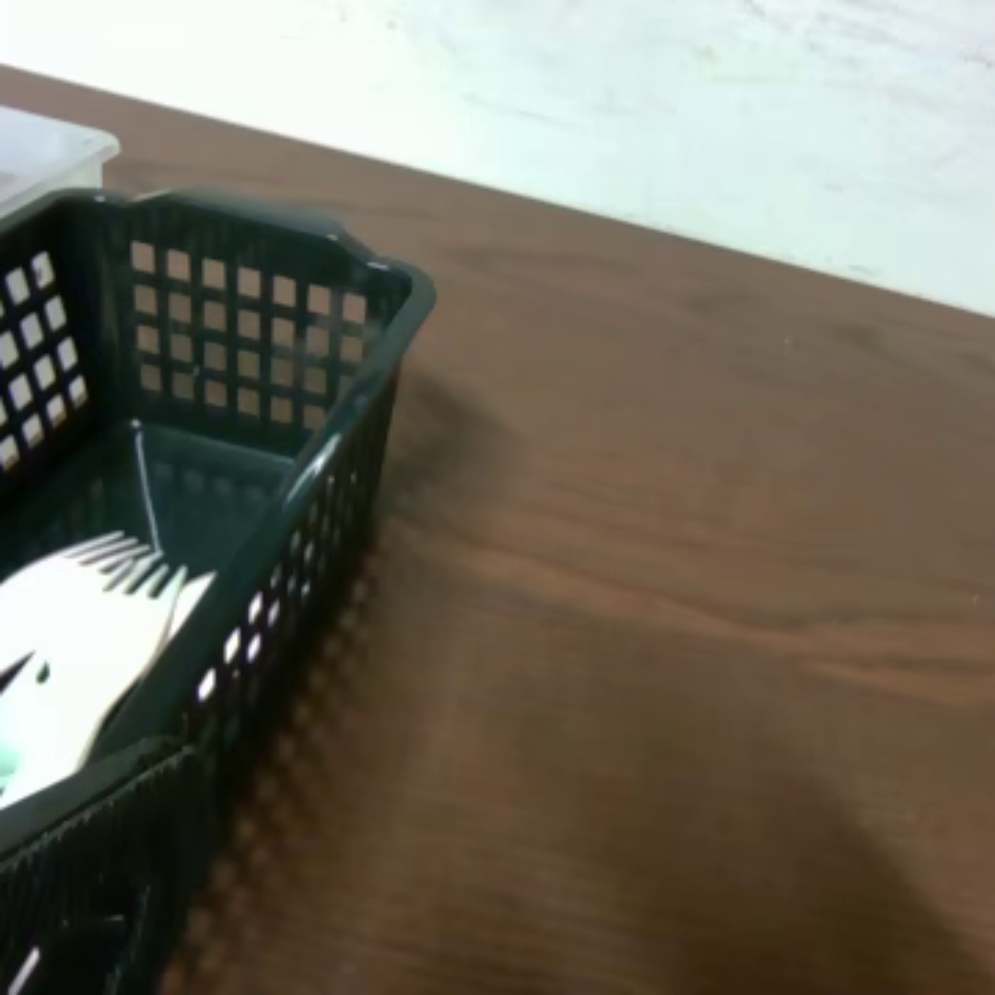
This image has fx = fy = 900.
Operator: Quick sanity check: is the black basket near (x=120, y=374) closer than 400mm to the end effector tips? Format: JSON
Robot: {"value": true}
